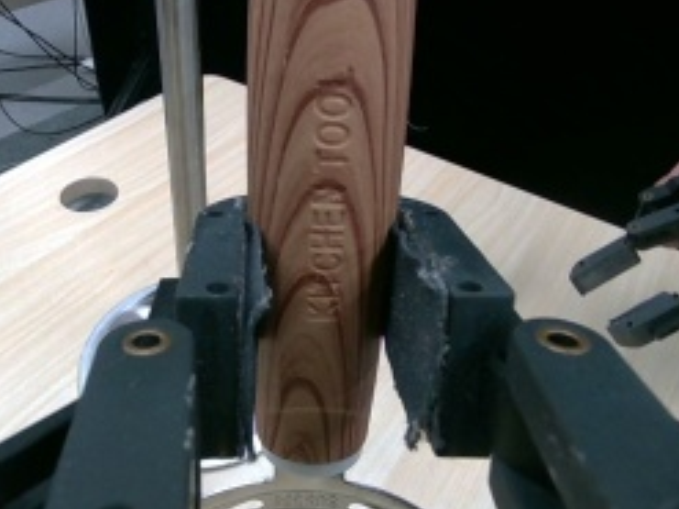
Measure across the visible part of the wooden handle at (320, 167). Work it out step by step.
Real size ≈ 2.3 cm
Opposite edges: (252, 165), (401, 170)
Size in the image = √((401 - 252)² + (170 - 165)²) = 149 px
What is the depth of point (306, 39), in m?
0.086
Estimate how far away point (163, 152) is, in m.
0.574
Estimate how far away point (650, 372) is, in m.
0.394
